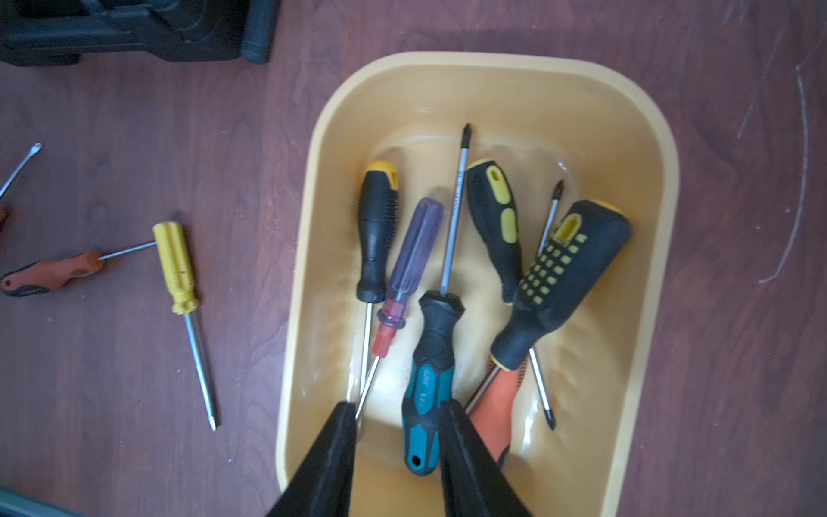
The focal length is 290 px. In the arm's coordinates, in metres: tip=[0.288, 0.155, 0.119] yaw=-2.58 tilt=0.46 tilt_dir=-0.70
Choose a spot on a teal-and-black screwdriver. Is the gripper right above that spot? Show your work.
Teal-and-black screwdriver: at (431, 359)
Where the gripper would land: (421, 337)
Offset right in the picture ≈ 0.007 m
Offset up in the picture ≈ -0.010 m
Picture right, in the arm's axes = (cos(yaw), sin(yaw)) = (cos(-2.58), sin(-2.58)) = (-0.846, -0.533)
Picture up, in the arm's axes = (-sin(yaw), cos(yaw)) = (0.533, -0.846)
Move = offset right × picture right + offset up × picture up = 0.007 × (-0.846, -0.533) + (-0.010) × (0.533, -0.846) = (-0.011, 0.005) m
Goal = tip + move = (0.288, 0.155) + (-0.011, 0.005) = (0.277, 0.160) m
Length of the move = √((-0.011)² + 0.005²) = 0.012 m
Lined up (within 0.02 m)? 0.012 < 0.02, so yes
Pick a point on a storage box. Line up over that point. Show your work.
Storage box: at (309, 251)
Where the gripper would land: (421, 337)
Offset right in the picture ≈ -0.056 m
Offset up in the picture ≈ 0.050 m
Picture right, in the arm's axes = (cos(yaw), sin(yaw)) = (cos(-2.58), sin(-2.58)) = (-0.846, -0.533)
Picture up, in the arm's axes = (-sin(yaw), cos(yaw)) = (0.533, -0.846)
Move = offset right × picture right + offset up × picture up = -0.056 × (-0.846, -0.533) + 0.050 × (0.533, -0.846) = (0.074, -0.012) m
Goal = tip + move = (0.288, 0.155) + (0.074, -0.012) = (0.362, 0.143) m
Length of the move = √(0.074² + (-0.012)²) = 0.075 m
Lined up already (within 0.02 m)? 0.075 ≥ 0.02, so no
